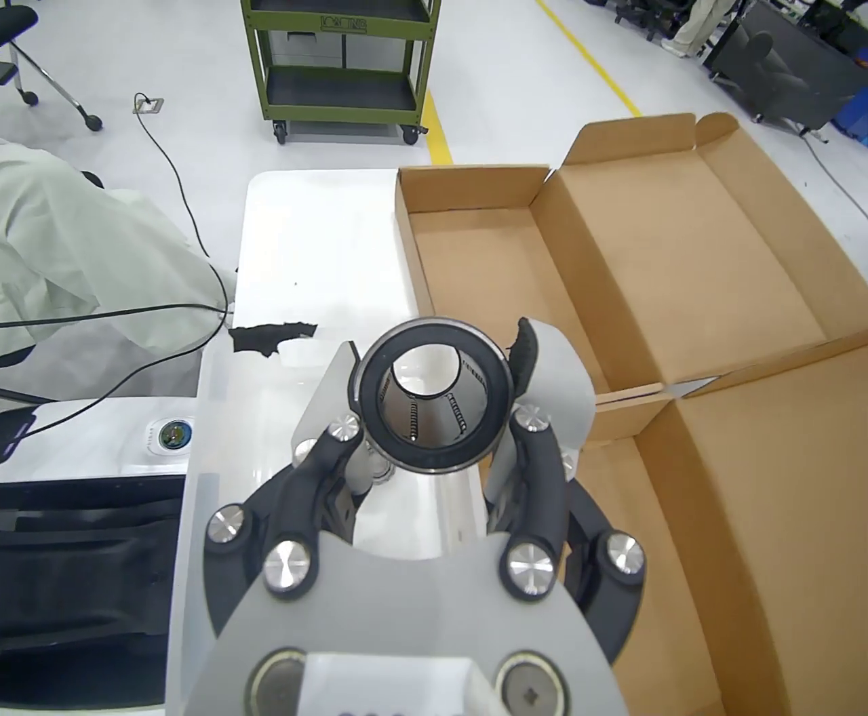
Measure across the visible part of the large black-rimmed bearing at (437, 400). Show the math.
Physical size ≈ 5.1 cm
Edges: (406, 323), (463, 466)
Size in pixels = √((463 - 406)² + (466 - 323)²) = 154 px
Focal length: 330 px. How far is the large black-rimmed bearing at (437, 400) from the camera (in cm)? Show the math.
Depth = focal length · physical size / size in pixels = 330 · 5.1 / 154 = 10.9 cm
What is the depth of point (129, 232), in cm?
47.1
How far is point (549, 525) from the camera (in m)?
0.065
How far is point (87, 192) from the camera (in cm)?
42.1
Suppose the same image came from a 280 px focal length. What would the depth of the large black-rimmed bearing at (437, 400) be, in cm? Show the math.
Depth = focal length · physical size / size in pixels = 280 · 5.1 / 154 = 9.3 cm
